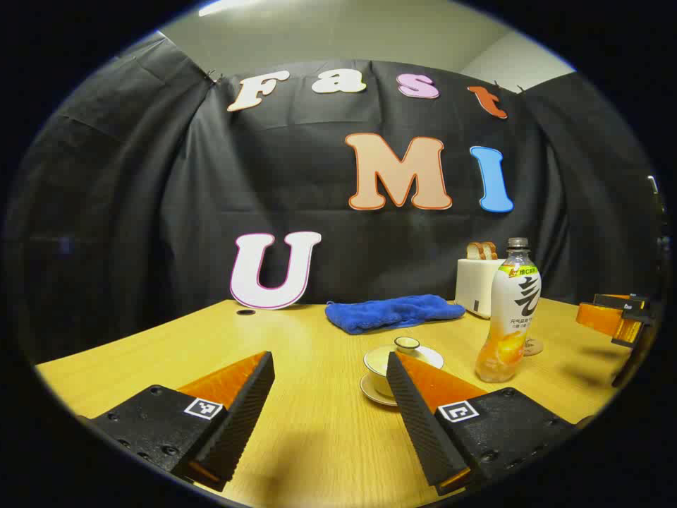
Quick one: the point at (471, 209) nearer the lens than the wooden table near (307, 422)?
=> no
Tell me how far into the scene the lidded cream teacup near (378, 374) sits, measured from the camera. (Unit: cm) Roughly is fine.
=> 19cm
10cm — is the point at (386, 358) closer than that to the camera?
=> no
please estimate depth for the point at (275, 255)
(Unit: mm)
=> 700mm
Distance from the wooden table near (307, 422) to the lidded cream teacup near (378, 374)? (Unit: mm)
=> 89mm
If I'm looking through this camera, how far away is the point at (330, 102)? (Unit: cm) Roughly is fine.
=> 69cm
